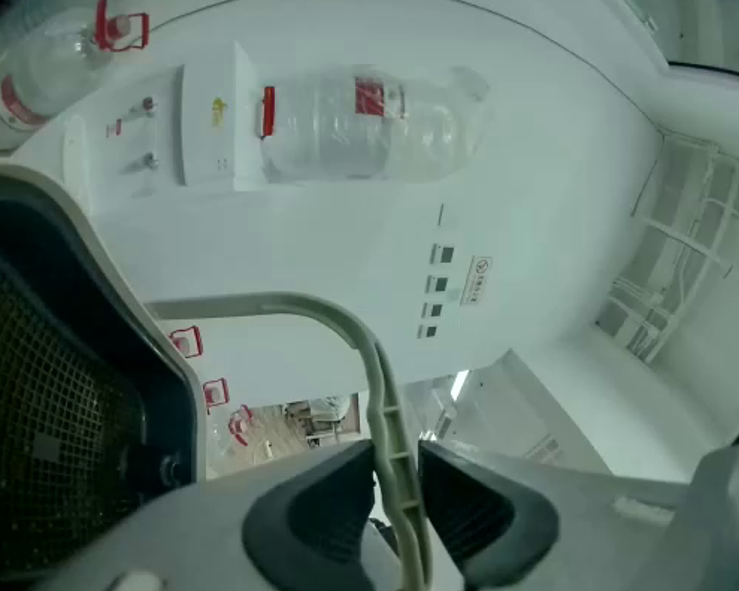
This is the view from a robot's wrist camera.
I want the one farther from the camera, point (411, 126) or point (538, 205).
point (538, 205)

Farther one, point (559, 342) or point (370, 320)?
point (559, 342)

Between point (411, 126) and point (559, 342), how far is it in millimetres?
1697

Which one is more in the foreground, point (568, 358) or point (238, 179)?
point (238, 179)

At what distance from the camera does point (511, 351) appear in millimetres?
1219

